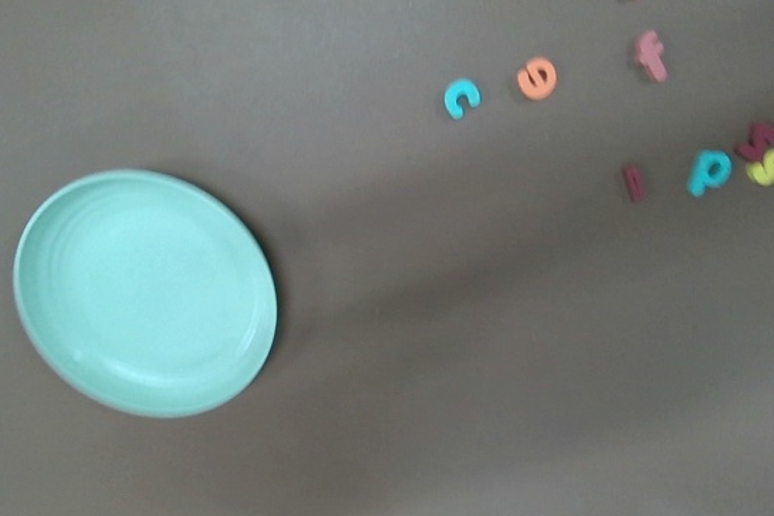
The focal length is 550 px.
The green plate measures 20 cm across.
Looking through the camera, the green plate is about 43 cm away.
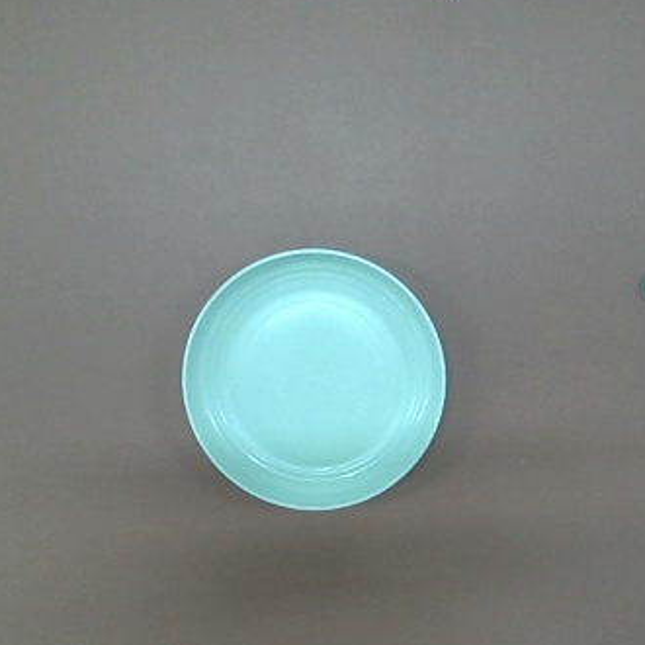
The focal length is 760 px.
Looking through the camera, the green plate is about 58 cm away.
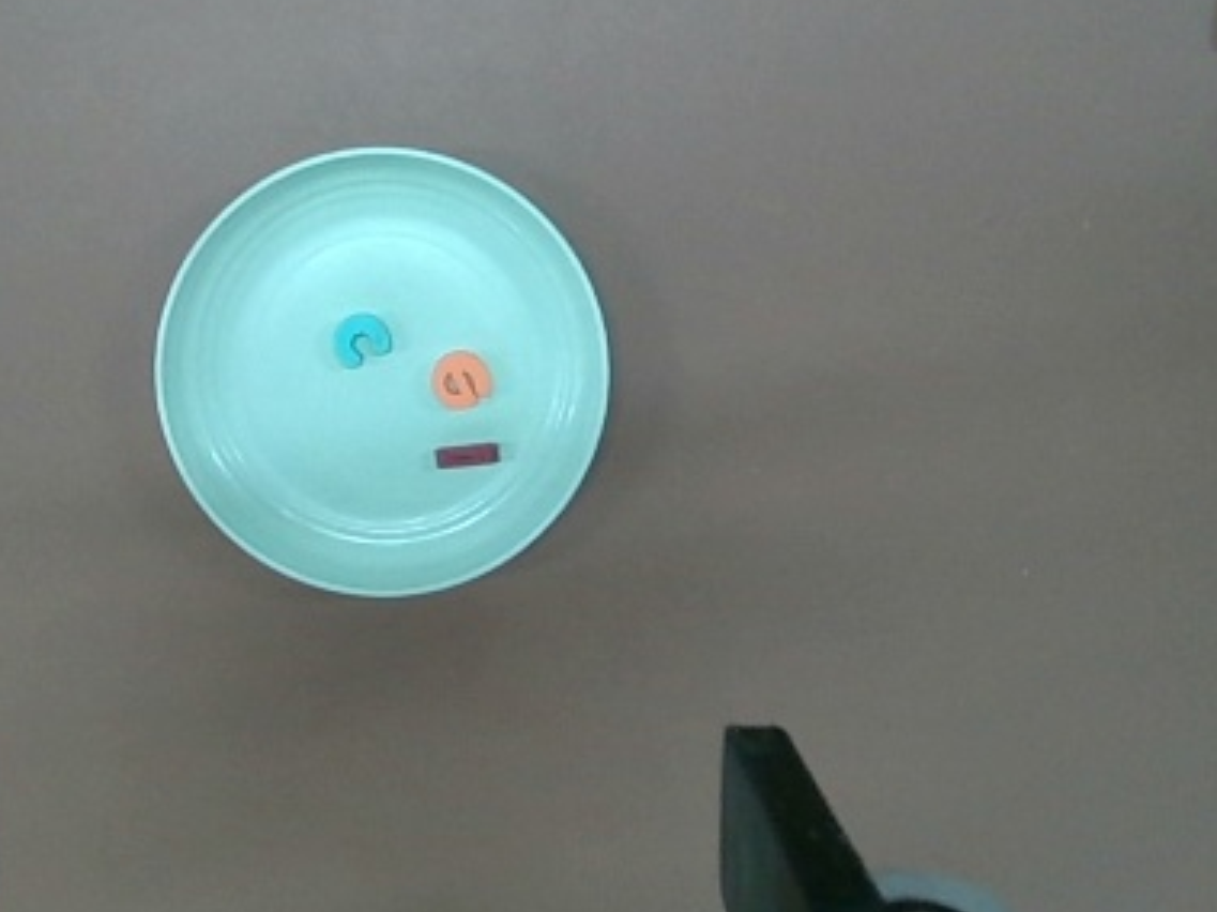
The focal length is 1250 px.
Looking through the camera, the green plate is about 56 cm away.
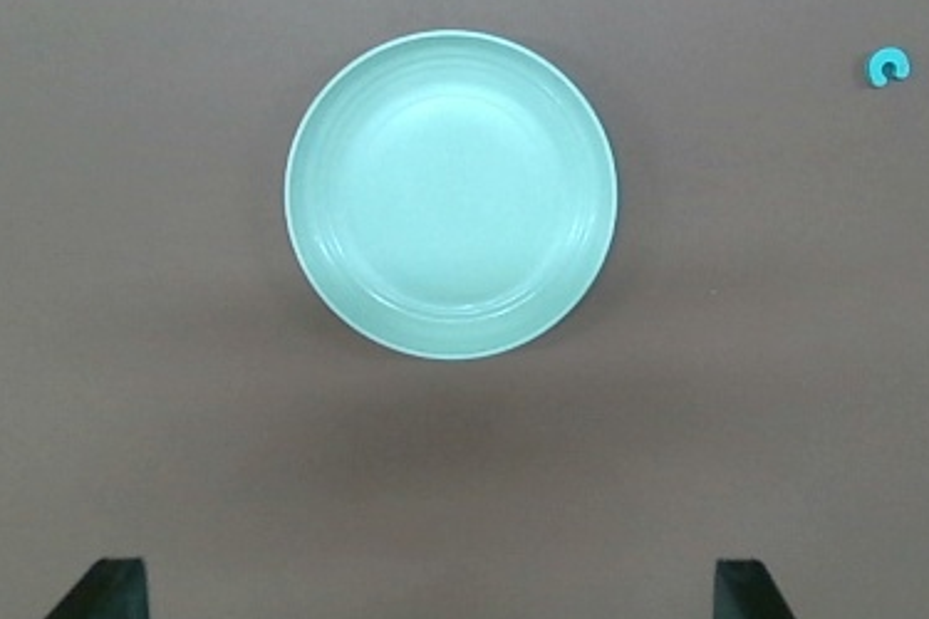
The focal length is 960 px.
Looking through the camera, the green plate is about 59 cm away.
